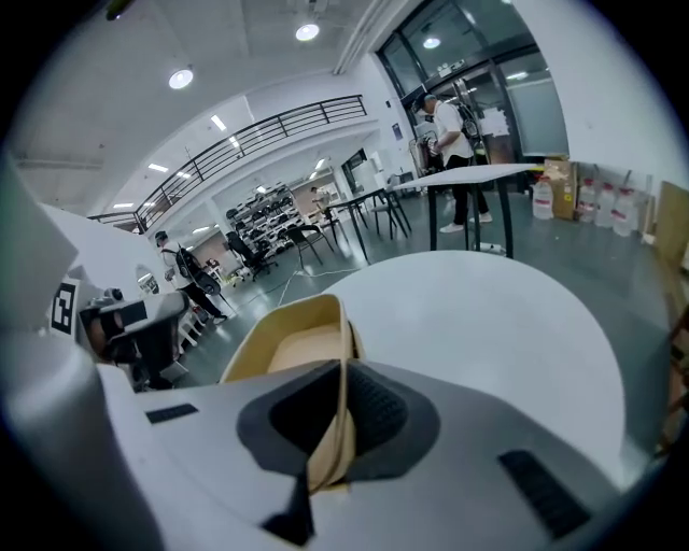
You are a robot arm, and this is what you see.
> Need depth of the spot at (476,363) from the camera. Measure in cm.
I'd say 13.8cm.
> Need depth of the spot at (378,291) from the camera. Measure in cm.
I'd say 30.5cm.
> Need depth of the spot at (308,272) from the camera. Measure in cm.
I'd say 238.3cm.
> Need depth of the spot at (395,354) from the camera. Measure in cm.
I'd say 19.1cm.
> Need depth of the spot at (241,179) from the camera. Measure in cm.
I'd say 341.5cm.
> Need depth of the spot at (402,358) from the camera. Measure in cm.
I'd say 18.3cm.
